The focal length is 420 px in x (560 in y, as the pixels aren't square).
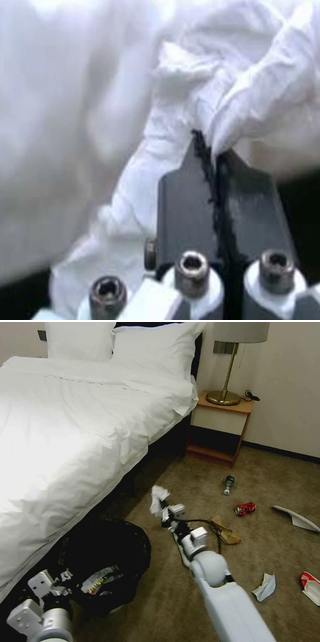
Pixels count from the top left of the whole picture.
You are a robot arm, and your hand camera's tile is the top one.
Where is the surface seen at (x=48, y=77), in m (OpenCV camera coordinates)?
(-0.099, -0.055, 0.375)

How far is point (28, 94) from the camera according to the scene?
0.364 m

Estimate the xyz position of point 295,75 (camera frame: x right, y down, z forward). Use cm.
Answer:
(4.0, -1.8, 12.1)

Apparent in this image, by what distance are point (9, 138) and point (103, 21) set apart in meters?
0.127

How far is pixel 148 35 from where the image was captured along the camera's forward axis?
1.446ft

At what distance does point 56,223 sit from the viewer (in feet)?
1.304

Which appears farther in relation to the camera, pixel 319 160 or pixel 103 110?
pixel 319 160

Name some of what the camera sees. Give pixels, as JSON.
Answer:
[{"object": "tissue", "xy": [238, 85]}]

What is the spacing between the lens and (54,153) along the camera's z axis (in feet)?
1.258

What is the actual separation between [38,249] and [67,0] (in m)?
0.175

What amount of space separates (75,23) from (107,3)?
4.4cm

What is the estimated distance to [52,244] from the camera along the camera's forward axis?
1.305 feet

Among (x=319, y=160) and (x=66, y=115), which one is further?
(x=319, y=160)

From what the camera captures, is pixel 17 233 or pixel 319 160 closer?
pixel 17 233

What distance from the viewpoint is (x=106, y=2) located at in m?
0.419

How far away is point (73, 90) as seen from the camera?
1.282 ft

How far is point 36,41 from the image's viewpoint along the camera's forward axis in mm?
369

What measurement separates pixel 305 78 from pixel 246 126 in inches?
0.85
